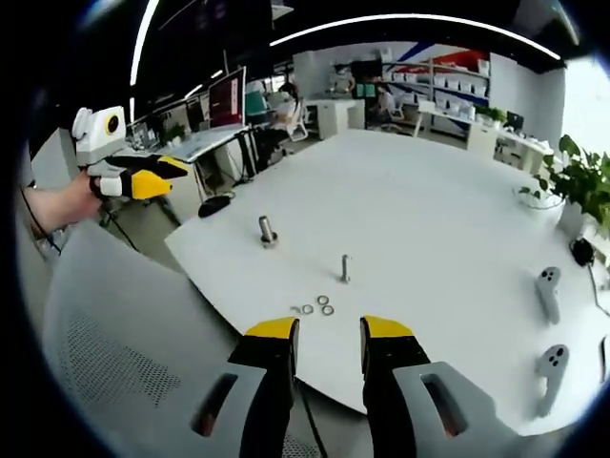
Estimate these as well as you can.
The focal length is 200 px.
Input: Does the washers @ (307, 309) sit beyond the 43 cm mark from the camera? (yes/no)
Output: no
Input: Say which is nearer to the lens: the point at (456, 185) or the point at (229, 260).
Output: the point at (229, 260)
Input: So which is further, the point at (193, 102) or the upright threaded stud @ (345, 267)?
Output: the point at (193, 102)
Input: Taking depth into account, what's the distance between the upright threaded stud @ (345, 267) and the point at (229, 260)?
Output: 24.0 cm
